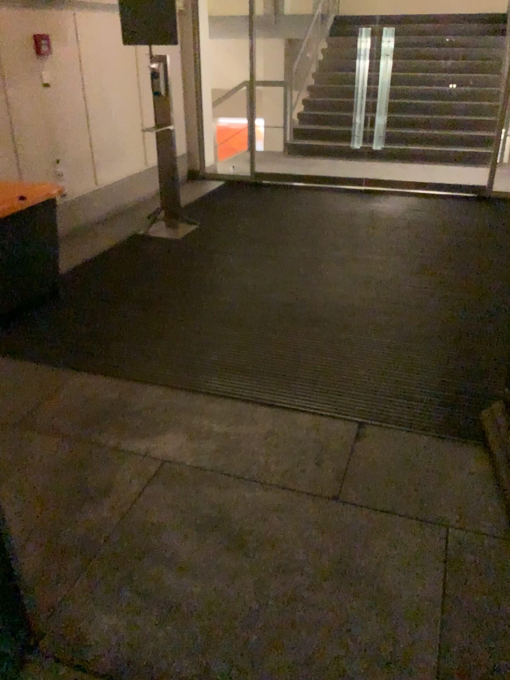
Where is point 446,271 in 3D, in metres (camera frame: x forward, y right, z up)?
(3.97, 1.34, 0.43)

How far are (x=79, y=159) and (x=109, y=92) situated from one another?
719 mm

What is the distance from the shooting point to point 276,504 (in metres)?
1.97

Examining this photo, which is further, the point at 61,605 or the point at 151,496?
the point at 151,496

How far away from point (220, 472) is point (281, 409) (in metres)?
0.48

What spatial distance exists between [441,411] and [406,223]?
2.88 m

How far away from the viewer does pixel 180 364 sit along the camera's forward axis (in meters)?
2.85

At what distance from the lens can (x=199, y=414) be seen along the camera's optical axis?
2461 millimetres

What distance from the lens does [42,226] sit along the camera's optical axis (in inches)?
127

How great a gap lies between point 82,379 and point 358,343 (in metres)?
1.43

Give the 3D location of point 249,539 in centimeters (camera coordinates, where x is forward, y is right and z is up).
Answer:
(183, -1, -67)

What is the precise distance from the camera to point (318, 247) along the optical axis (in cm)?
445

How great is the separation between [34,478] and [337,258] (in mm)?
2785

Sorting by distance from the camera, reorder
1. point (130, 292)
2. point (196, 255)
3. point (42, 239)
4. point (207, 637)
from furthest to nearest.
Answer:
point (196, 255) → point (130, 292) → point (42, 239) → point (207, 637)

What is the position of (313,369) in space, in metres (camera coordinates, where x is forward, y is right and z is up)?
(2.80, 0.29, -0.18)

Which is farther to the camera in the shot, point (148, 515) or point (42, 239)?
point (42, 239)

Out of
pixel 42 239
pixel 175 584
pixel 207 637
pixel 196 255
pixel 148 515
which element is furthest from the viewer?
pixel 196 255

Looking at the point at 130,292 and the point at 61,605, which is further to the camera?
the point at 130,292

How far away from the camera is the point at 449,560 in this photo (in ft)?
5.76

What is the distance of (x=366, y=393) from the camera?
260 centimetres

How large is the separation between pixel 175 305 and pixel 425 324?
1.49 m

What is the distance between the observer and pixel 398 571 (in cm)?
172

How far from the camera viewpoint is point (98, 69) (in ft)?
15.7
